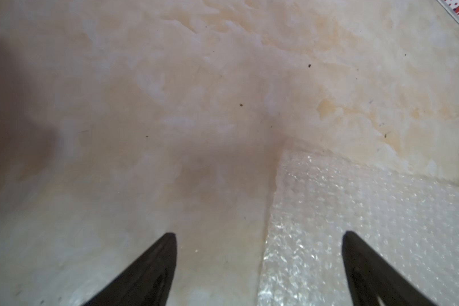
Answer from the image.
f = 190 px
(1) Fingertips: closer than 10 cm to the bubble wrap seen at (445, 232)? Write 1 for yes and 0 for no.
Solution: 0
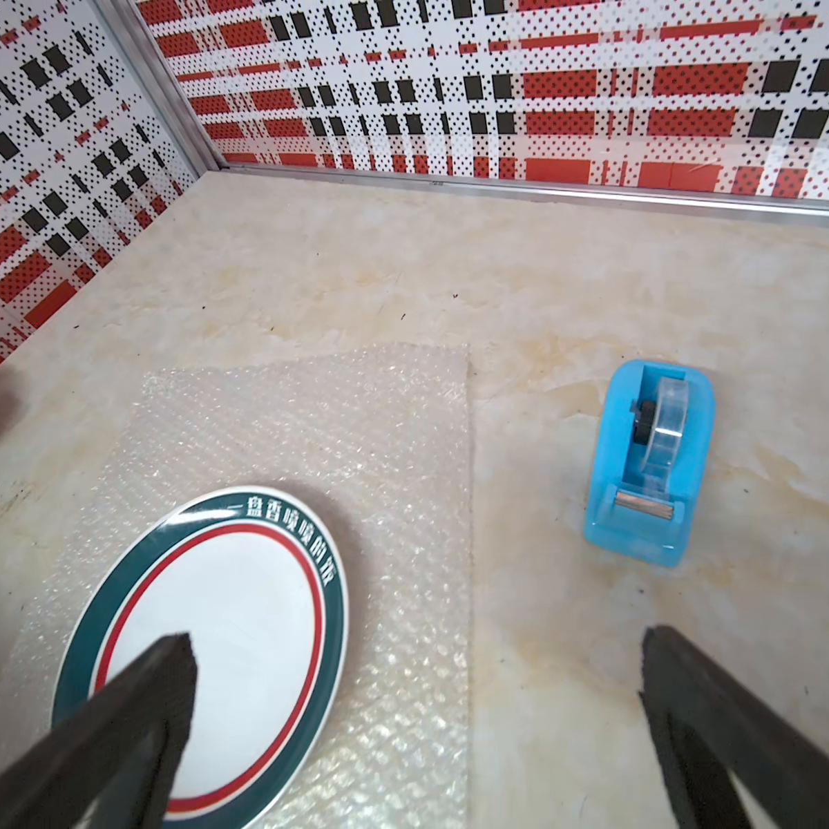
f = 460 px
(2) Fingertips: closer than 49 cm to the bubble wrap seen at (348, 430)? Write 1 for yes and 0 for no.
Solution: 1
